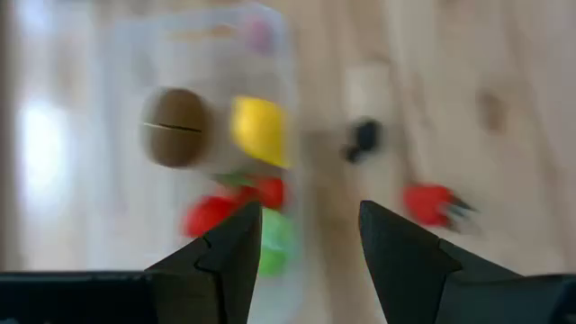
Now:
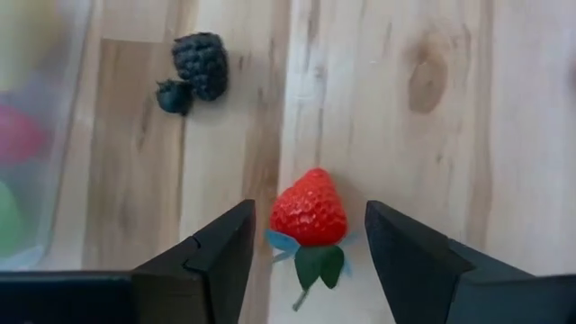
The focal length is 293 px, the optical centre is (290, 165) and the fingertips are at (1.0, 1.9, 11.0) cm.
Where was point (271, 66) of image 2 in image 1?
[399, 123]
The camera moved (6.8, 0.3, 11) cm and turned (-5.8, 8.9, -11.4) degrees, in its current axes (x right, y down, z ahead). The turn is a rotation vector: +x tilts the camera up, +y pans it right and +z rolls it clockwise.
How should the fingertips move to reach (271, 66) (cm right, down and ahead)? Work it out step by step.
Same point in image 1: (399, 123)
Lens distortion: small
With the camera's turn undone = (399, 123) rotated by (5.8, -8.9, 11.4) degrees = (360, 112)
Disparity in x = 360 − 271 = 89 px
Pixels from centre = 360 − 290 = 70 px
Depth = (focal length × move right − pixels from centre × move ahead) / disparity = (293 × 6.8 − 70 × 11) / 89 = (1992.4 − 770) / 89 = 1222.4 / 89 = 13.7 cm
Right of the camera = (x − centre x) × depth / focal length = (271 − 290) × 13.7 / 293 = -0.9 cm
Down from the camera = (y − centre y) × depth / focal length = (66 − 165) × 13.7 / 293 = -4.6 cm
From the fingertips = (right, down, depth) − fingertips = (-0.9, -4.6, 13.7) − (1.0, 1.9, 11.0) = (-1.9, -6.5, 2.7) cm
If I closed now, would that point be between the fingertips? no
